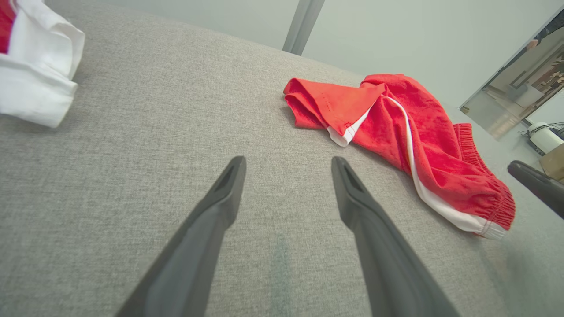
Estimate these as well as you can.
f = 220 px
**From where this photo was taken, how far away is the spot at (76, 225) (cm)? Digits only.**
10.7

**How far away from the viewer does the spot at (78, 302) sit (cm)? Digits only.**
9.1

**i need the depth for the spot at (287, 288)
In cm, please. Digits only.**
12.8

**Looking at this photo, is the spot at (57, 165) farther from the camera than the spot at (398, 183)?**
no

